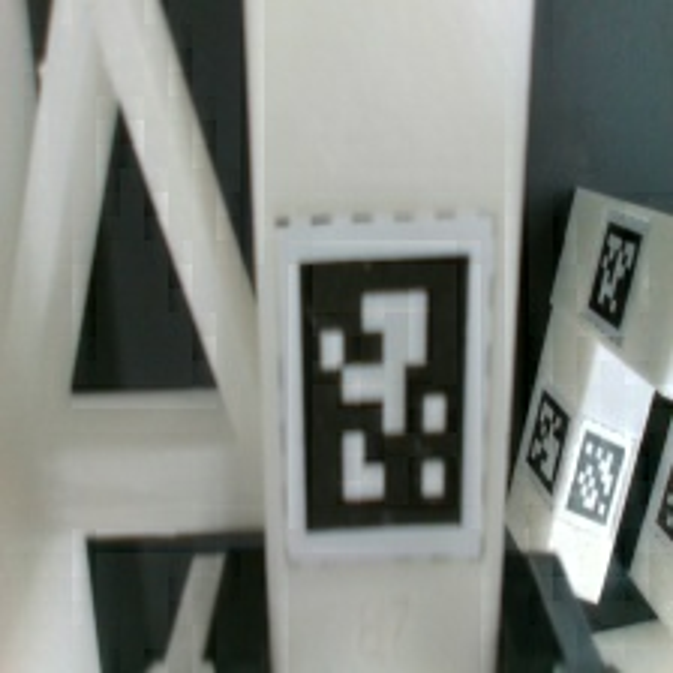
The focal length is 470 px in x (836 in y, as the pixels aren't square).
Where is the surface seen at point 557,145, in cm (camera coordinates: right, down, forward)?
(9.2, -4.4, 20.3)

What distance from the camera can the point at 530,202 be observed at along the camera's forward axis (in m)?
0.205

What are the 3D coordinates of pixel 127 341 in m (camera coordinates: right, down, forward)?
(-0.086, 0.002, 0.192)

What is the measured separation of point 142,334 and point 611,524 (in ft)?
0.628

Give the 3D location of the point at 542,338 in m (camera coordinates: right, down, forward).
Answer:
(0.089, 0.002, 0.210)

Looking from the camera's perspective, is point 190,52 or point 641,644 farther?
point 641,644

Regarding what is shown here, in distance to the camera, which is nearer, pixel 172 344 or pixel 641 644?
pixel 172 344

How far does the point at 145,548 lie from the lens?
0.207 meters

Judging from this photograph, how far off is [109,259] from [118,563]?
0.249 ft

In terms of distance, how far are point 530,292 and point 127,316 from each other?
0.170 m

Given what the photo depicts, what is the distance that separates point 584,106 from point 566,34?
19 millimetres

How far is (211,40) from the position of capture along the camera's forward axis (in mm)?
179

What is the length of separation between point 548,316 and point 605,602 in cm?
8.4

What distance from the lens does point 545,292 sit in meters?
0.210

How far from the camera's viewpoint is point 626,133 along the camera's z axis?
204 mm

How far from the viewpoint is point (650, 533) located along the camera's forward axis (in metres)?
0.209

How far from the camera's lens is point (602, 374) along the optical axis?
17.7 cm

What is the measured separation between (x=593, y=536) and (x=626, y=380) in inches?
1.47

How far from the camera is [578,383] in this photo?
18.2 centimetres

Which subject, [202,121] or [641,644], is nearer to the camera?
[202,121]

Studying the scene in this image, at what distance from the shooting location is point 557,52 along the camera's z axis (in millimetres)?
198
